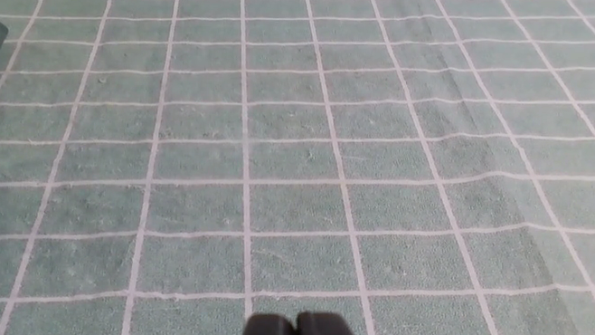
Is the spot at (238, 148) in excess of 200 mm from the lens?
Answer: yes
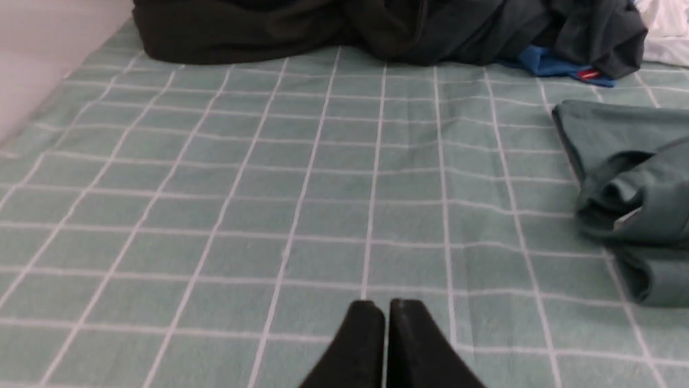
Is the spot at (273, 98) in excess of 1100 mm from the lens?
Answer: no
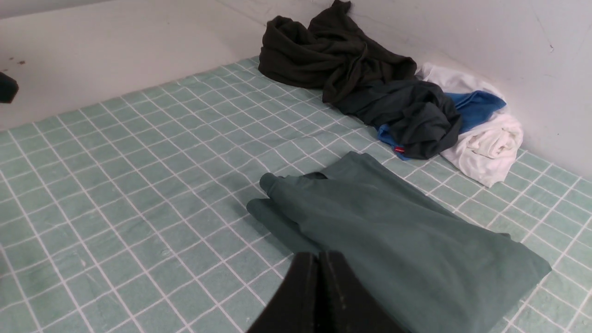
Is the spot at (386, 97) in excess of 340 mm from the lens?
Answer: yes
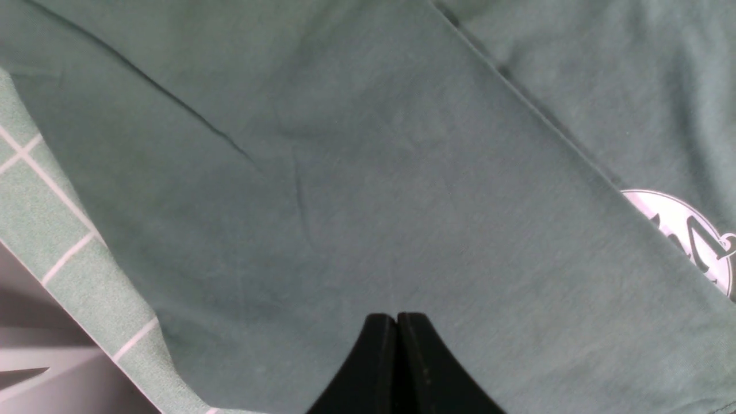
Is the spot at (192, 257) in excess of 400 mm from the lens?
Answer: no
